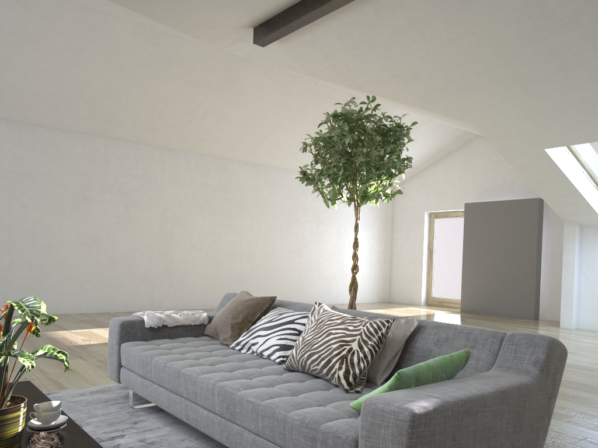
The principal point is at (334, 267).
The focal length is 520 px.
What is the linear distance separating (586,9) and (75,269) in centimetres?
740

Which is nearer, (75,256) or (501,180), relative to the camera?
(75,256)

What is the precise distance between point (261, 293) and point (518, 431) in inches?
338

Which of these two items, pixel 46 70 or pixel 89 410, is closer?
pixel 89 410

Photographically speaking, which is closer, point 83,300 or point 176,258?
point 83,300

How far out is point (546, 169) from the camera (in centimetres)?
709

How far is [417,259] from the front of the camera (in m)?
12.0

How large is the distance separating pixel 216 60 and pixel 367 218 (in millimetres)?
5777

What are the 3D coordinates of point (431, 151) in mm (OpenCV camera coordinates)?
(2059, -2472, 11073)

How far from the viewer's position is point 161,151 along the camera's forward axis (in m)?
8.76

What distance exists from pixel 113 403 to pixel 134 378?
40 cm

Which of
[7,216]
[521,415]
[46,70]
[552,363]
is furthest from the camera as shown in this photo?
[7,216]

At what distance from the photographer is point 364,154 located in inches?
122

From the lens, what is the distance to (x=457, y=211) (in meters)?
11.4

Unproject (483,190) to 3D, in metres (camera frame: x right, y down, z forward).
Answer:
(3.08, -1.58, 10.70)

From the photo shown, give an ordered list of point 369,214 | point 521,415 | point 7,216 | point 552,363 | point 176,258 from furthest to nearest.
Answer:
point 369,214
point 176,258
point 7,216
point 552,363
point 521,415

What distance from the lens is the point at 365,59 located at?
608cm

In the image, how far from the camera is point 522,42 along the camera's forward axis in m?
5.07

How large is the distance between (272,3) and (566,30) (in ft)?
9.32

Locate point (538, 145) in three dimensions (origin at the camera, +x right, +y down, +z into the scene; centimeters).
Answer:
(260, -155, 662)

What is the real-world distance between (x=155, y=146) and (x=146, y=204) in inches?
39.0

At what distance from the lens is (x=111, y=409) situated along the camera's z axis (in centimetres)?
314

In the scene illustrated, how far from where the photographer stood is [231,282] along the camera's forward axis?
9.73 metres
